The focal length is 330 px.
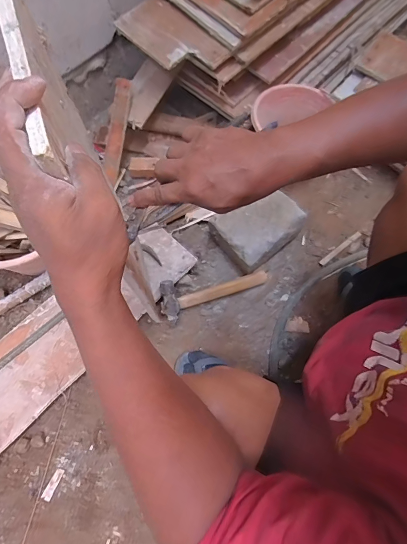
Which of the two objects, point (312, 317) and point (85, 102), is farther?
point (85, 102)

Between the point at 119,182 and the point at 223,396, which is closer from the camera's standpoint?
the point at 223,396

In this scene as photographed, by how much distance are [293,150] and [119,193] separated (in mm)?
806

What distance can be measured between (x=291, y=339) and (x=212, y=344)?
20.5 cm

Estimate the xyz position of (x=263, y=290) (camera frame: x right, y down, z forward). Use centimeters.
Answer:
(16.0, 5.0, 87.1)

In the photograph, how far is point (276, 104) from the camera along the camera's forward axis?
945 mm

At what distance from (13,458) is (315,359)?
68.7 cm

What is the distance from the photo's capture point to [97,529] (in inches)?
26.36

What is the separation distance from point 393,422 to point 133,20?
3.372ft

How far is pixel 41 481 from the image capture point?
0.700 m

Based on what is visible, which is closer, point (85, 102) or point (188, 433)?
point (188, 433)

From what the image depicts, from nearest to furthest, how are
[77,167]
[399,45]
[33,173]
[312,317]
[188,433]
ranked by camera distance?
[33,173] < [77,167] < [188,433] < [312,317] < [399,45]

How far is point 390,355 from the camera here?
344mm

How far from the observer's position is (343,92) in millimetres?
937

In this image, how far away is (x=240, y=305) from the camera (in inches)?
34.16

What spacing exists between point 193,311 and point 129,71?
0.828 metres

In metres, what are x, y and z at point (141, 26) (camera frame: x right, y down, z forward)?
(-0.158, -0.628, 0.836)

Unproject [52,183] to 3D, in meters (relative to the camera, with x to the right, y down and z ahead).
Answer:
(-0.091, -0.053, 0.197)

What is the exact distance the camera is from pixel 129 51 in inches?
39.89

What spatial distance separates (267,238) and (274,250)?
86 millimetres

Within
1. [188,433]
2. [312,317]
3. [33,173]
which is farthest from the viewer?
[312,317]

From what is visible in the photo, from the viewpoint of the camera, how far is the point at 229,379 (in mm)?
380

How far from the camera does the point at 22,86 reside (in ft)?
0.596
